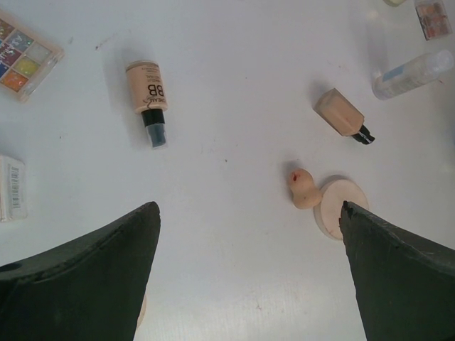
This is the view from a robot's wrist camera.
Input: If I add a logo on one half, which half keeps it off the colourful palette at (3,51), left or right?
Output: Right.
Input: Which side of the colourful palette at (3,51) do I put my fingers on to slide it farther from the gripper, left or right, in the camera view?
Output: Right.
